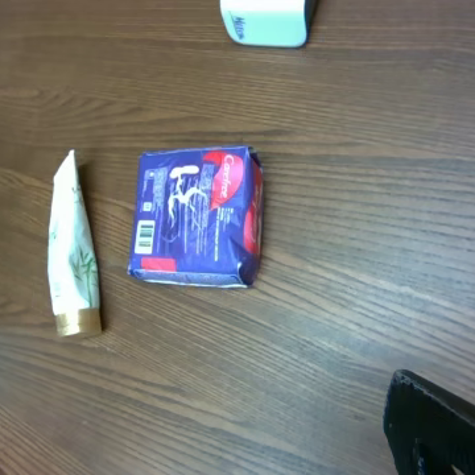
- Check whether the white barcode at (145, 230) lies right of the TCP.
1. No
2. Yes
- 1
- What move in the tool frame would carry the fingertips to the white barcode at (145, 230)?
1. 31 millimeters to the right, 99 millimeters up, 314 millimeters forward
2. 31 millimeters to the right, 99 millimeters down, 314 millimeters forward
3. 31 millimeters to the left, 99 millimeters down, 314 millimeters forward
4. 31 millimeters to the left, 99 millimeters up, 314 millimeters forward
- 3
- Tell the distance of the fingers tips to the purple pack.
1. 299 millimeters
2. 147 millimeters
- 1
